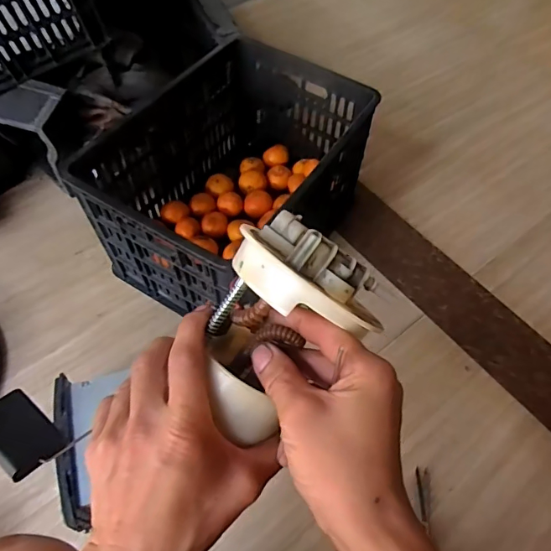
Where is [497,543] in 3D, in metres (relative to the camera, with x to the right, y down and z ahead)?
(0.347, 0.418, 0.703)

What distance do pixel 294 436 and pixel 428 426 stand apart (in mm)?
634

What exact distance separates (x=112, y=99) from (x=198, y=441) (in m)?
0.821

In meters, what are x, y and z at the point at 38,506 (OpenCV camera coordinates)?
(-0.359, 0.352, 0.732)

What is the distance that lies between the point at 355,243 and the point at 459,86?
687mm

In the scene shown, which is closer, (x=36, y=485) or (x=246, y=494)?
(x=246, y=494)

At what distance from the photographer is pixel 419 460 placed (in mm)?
769

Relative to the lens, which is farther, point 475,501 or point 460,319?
point 460,319

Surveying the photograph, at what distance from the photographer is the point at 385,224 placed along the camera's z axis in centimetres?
104.3

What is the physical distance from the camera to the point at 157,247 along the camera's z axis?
758 millimetres

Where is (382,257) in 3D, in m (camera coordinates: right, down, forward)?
(0.234, -0.040, 1.002)

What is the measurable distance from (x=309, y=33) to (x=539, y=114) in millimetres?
724

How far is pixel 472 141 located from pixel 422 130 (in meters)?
0.138

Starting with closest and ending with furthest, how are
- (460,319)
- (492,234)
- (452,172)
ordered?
(460,319), (492,234), (452,172)

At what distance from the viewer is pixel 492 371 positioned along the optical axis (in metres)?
0.878

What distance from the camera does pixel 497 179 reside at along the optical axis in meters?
1.137

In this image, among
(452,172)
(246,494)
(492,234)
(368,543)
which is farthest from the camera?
(452,172)

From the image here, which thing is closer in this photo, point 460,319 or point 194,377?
point 194,377

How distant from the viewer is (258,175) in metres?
1.024

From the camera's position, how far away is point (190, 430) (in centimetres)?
27.7

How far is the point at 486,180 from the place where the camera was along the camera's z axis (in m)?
1.134

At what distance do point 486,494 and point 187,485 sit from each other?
2.125ft

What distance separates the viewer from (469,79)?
1360 mm
